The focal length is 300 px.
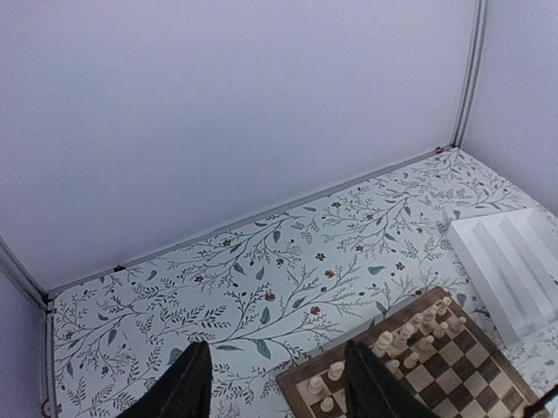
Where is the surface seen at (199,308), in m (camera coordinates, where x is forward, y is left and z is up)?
(0.439, 0.122, -0.163)

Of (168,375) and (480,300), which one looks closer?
(168,375)

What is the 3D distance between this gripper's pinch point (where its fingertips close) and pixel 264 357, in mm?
323

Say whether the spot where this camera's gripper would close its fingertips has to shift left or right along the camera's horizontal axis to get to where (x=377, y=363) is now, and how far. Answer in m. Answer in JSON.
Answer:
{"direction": "right", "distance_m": 0.029}

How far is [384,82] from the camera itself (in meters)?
0.575

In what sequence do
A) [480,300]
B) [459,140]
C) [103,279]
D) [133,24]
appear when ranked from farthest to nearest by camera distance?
[459,140] → [103,279] → [480,300] → [133,24]

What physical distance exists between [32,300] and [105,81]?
445mm

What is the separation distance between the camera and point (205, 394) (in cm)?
8.4

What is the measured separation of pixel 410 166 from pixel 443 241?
26.3 cm

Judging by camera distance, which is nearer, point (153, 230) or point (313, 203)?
point (153, 230)

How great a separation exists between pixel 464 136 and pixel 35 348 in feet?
3.978

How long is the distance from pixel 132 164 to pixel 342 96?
408 millimetres

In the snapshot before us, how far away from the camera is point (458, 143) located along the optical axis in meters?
0.820

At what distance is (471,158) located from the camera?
2.436ft

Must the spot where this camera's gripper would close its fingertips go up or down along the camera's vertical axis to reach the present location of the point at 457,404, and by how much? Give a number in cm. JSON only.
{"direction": "down", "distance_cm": 19.8}

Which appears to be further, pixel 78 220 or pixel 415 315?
pixel 78 220

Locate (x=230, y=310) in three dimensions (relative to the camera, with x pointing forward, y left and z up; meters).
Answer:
(0.436, 0.071, -0.163)

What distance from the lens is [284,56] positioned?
1.482ft

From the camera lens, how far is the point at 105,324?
411 millimetres

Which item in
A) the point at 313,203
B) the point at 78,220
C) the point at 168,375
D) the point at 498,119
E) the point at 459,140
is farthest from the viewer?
the point at 459,140

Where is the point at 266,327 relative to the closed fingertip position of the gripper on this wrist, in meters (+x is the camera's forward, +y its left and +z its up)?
(0.318, 0.016, -0.128)

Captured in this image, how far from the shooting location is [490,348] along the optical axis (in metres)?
0.314

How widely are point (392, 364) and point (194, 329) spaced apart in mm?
284

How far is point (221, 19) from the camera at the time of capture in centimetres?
37.3

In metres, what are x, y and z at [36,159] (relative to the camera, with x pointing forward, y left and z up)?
(0.350, 0.369, 0.070)

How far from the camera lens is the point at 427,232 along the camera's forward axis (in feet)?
1.756

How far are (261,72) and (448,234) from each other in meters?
0.456
